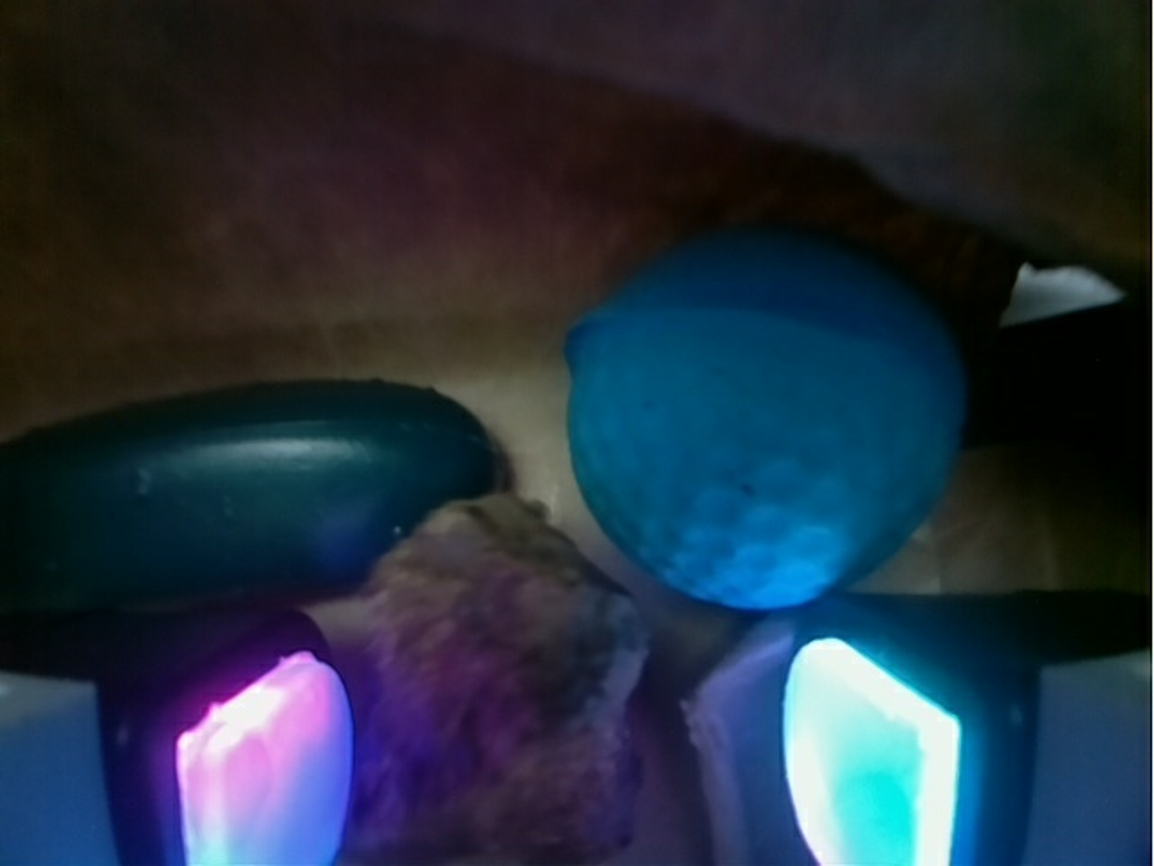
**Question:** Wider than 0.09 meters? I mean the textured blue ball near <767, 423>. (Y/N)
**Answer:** N

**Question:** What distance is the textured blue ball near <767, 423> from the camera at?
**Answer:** around 5.1 centimeters

